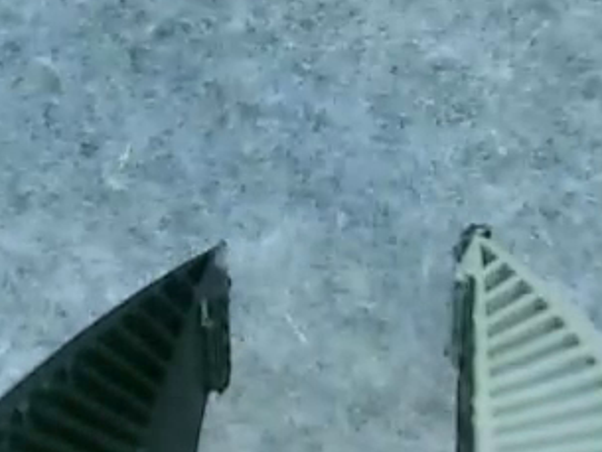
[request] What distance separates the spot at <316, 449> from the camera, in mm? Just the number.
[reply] 145
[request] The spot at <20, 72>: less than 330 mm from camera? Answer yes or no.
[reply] yes
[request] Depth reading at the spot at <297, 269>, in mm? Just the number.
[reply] 138
